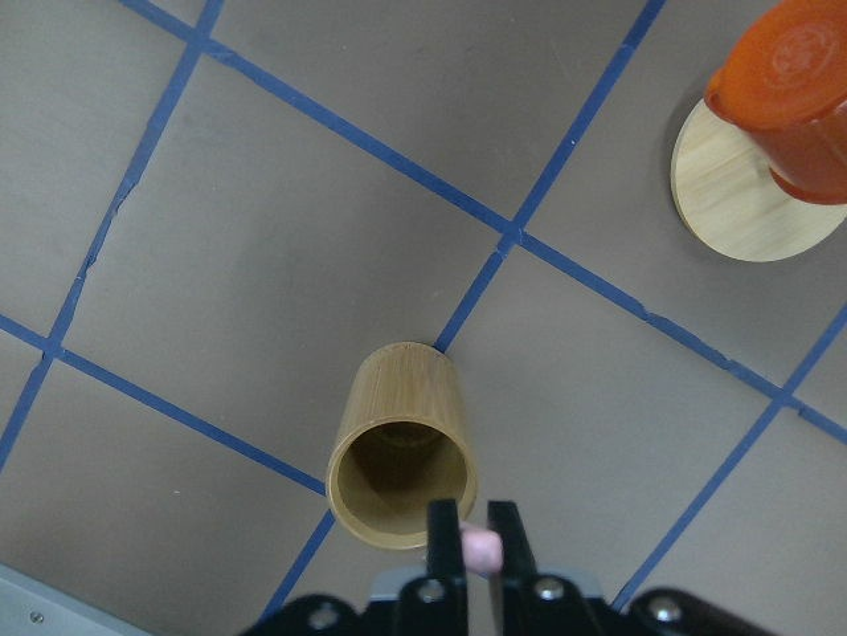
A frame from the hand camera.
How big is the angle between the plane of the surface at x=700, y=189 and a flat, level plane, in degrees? 1 degree
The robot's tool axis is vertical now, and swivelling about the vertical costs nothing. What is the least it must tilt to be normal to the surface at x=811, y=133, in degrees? 54 degrees
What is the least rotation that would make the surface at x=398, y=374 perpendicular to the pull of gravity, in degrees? 89 degrees
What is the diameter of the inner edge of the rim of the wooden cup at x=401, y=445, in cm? 7.5 cm
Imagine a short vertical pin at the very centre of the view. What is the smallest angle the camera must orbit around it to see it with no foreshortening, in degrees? 75 degrees
